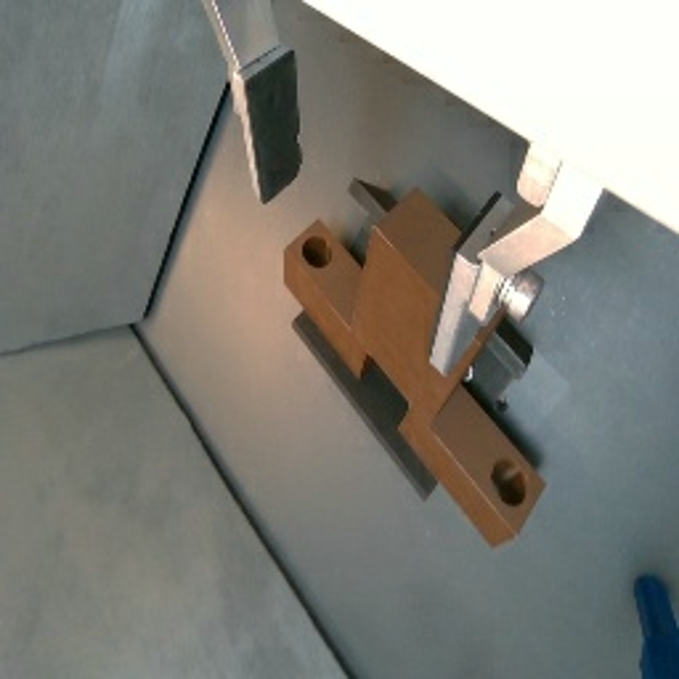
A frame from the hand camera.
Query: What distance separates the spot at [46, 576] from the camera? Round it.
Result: 33 centimetres
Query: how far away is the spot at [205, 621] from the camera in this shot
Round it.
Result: 33 centimetres
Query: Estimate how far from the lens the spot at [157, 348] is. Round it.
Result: 40 centimetres
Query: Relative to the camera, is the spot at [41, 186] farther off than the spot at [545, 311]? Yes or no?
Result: yes
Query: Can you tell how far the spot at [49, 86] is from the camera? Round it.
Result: 31 centimetres
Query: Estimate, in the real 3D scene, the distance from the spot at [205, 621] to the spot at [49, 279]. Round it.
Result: 26 centimetres
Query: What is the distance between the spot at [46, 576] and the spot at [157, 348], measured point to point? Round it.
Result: 17 centimetres
